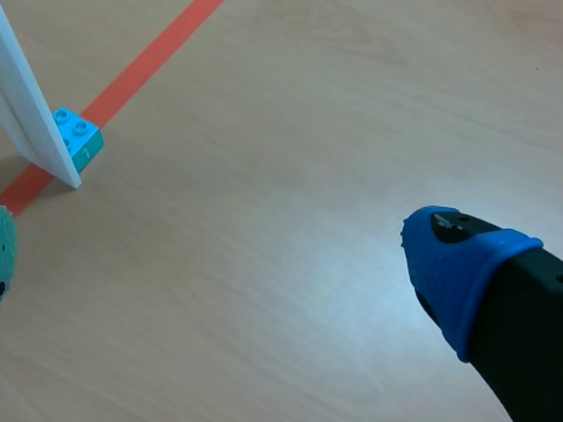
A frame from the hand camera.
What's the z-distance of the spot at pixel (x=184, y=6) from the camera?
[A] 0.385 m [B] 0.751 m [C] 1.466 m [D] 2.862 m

A

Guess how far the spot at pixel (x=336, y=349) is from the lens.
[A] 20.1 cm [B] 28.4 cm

B

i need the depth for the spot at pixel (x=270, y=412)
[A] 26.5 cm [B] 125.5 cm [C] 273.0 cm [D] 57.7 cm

A

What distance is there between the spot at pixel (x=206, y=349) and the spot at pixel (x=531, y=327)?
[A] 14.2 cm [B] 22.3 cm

B

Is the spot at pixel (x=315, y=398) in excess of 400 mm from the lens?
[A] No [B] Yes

A

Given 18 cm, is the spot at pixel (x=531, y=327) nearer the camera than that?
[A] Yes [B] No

A

